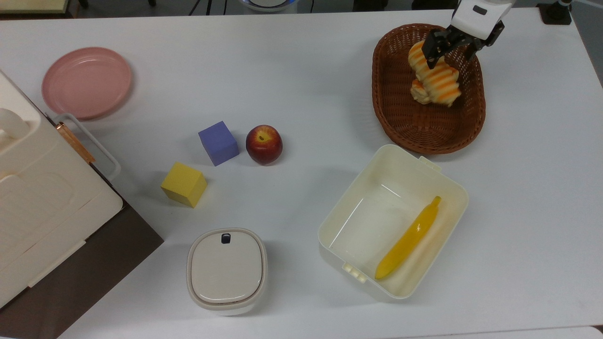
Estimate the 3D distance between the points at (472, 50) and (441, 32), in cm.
11.8
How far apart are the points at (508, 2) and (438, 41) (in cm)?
13.5
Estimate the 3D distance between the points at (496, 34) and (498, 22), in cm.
2.6
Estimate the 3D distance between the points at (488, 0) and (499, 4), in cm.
1.8
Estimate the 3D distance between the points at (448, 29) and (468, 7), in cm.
11.0
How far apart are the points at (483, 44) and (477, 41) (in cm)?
4.6
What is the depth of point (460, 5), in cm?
66.4
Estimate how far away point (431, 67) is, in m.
0.85
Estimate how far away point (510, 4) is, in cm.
66.1
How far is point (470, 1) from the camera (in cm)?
66.2
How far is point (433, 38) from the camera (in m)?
0.77
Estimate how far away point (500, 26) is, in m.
0.78
